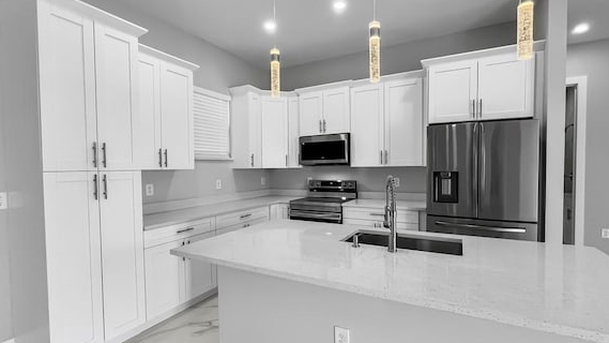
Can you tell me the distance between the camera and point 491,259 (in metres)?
1.37

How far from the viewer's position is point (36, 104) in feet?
6.14

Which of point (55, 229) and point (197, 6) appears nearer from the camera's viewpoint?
point (55, 229)

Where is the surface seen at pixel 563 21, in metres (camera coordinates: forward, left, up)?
(2.43, -2.17, 1.25)

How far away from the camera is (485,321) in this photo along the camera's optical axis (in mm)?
1202

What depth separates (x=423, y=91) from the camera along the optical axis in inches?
133

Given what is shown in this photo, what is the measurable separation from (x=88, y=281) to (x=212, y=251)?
3.65 feet

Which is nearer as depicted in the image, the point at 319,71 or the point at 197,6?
the point at 197,6

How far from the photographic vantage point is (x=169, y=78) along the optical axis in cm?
290

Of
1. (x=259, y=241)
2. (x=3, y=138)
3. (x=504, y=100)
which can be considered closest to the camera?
(x=259, y=241)

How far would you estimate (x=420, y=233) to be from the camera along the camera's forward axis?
185 centimetres

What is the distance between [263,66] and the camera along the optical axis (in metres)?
4.70

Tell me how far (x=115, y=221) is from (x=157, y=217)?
2.18ft

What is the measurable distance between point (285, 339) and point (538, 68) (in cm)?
312

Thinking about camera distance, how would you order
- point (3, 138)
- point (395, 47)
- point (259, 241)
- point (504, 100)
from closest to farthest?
point (259, 241), point (3, 138), point (504, 100), point (395, 47)

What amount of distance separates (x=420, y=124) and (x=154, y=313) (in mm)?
3255

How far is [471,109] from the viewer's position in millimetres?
2926

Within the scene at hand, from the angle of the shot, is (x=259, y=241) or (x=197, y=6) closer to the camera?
(x=259, y=241)

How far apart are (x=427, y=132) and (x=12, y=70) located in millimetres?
3401

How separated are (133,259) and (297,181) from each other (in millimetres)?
2688

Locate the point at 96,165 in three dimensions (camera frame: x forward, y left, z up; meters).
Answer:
(2.11, 1.45, 0.04)

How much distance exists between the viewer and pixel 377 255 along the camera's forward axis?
149 cm

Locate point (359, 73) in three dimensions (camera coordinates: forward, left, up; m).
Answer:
(4.19, -0.78, 1.39)
